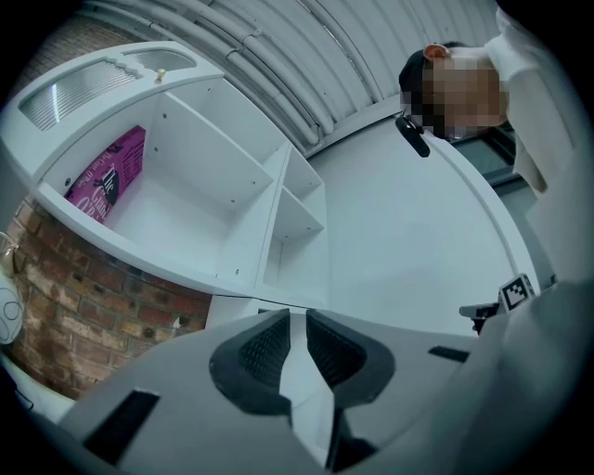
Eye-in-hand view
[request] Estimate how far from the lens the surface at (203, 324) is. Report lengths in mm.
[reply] 399 mm.
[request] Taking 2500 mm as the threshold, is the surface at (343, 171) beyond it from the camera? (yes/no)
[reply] No.
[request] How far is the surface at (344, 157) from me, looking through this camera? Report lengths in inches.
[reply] 44.5 in.
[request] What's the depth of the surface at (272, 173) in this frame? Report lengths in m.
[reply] 0.476 m.
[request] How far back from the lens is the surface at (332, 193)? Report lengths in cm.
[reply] 101.1 cm.
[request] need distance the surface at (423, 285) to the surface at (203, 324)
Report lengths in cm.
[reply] 83.4 cm.
